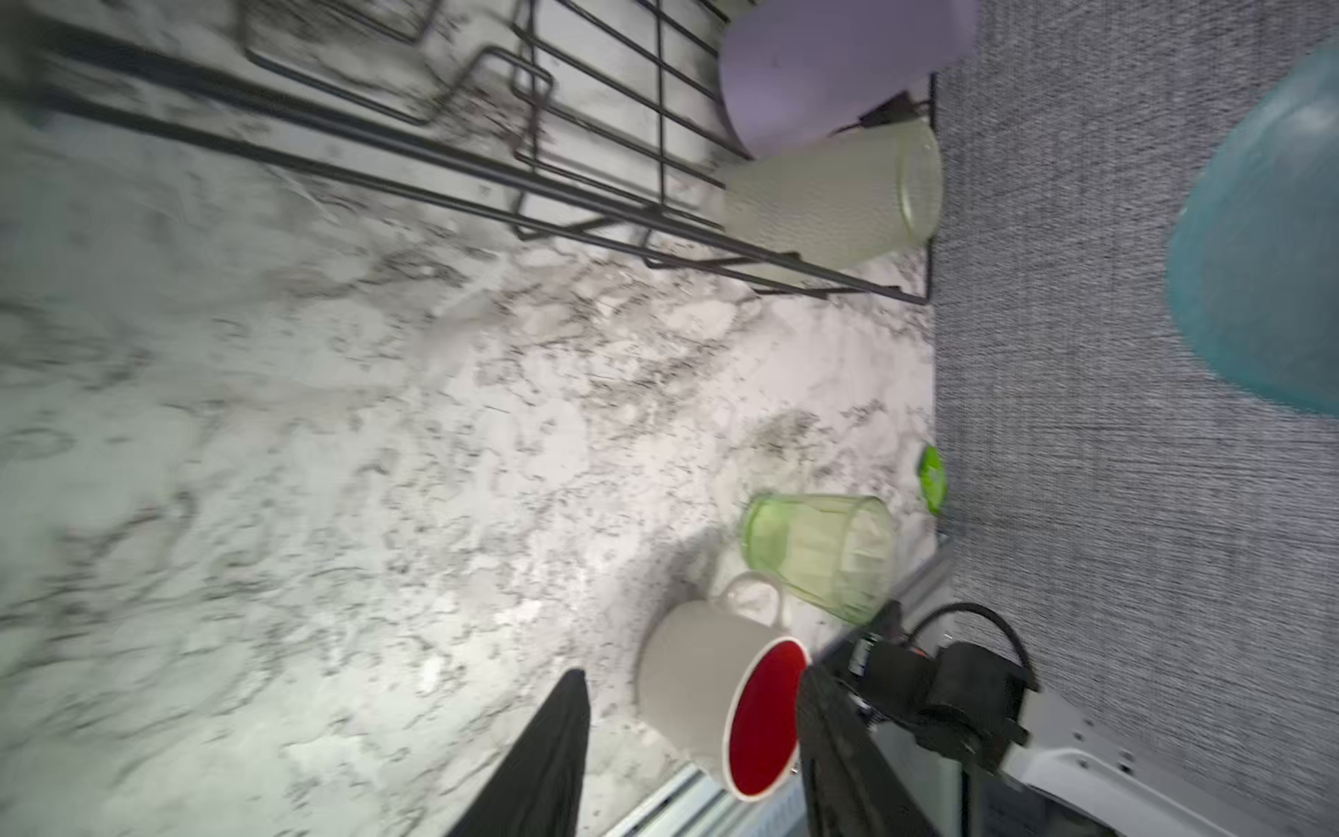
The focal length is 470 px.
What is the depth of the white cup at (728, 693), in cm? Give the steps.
Physical span ≈ 8.5 cm
Endpoints: (679, 749), (784, 631)
Span in pixels = √((784 - 679)² + (749 - 631)²) = 158 px
Distance = focal length · physical span / span in pixels = 470 · 8.5 / 158 = 25.3 cm
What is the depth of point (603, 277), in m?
0.271
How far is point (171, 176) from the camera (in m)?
0.155
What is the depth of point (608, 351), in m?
0.276
